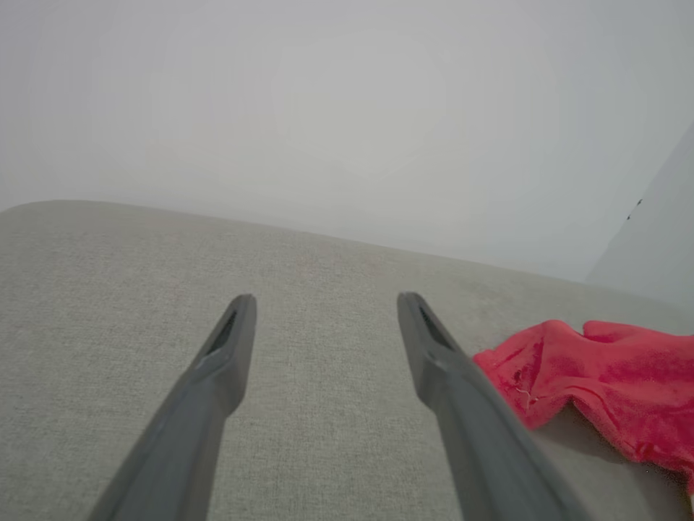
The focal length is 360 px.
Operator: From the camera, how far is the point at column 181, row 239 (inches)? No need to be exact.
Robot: 15 in
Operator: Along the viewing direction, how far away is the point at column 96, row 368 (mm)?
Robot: 224 mm
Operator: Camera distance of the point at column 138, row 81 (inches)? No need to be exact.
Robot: 18 in
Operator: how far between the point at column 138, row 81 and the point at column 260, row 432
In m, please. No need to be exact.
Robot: 0.50 m
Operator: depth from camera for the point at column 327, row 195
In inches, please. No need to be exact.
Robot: 24 in
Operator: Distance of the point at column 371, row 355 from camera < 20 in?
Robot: yep
